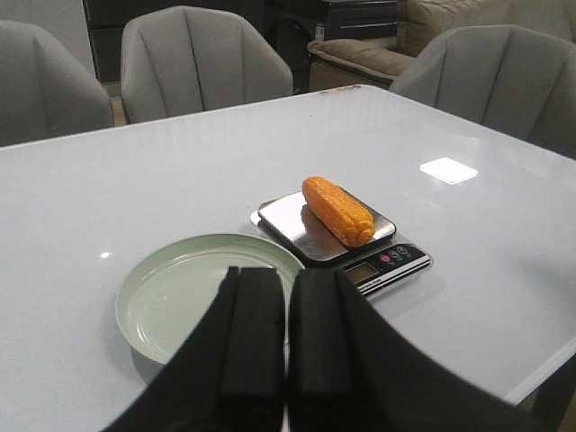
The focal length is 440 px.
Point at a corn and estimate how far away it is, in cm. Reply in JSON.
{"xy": [345, 216], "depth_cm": 49.9}
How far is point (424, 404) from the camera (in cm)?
6.2
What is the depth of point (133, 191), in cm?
67.5
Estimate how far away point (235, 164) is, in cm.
76.8
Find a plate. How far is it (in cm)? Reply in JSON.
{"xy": [165, 296], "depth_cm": 46.8}
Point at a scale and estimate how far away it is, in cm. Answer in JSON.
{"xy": [376, 265], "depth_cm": 50.7}
